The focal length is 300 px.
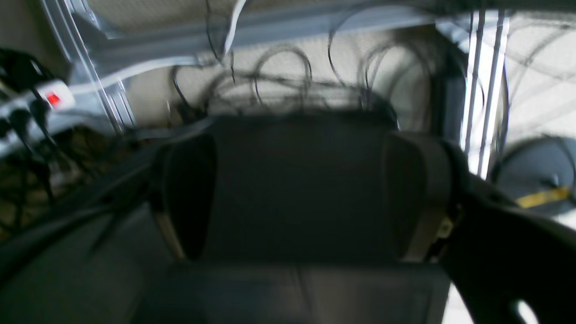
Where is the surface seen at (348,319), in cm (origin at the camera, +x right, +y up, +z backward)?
(5.5, -14.3, -26.5)

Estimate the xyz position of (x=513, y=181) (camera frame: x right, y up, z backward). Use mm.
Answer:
(507, -45, -641)

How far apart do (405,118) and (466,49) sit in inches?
6.95

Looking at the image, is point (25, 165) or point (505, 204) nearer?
point (505, 204)

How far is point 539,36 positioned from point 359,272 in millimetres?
638

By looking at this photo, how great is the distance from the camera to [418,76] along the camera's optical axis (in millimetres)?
623

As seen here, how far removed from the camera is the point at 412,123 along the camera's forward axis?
662 mm

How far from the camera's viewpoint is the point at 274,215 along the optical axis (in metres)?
0.323

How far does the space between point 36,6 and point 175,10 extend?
32.5 centimetres

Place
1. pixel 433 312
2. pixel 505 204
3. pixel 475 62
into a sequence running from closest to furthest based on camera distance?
1. pixel 505 204
2. pixel 433 312
3. pixel 475 62

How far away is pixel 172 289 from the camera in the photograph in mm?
299

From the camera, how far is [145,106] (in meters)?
0.793

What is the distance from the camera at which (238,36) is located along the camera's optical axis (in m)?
0.629

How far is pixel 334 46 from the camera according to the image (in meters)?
0.636

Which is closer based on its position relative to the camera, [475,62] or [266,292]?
[266,292]

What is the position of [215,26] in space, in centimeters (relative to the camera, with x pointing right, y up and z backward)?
(-14.8, 27.7, -63.5)

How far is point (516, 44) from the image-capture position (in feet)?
1.889

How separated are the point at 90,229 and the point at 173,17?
732mm

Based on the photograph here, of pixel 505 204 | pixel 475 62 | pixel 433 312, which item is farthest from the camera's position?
pixel 475 62

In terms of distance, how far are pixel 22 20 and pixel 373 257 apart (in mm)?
941

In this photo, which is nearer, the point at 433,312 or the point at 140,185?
the point at 140,185

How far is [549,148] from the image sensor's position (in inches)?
24.01

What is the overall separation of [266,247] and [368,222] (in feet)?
0.342
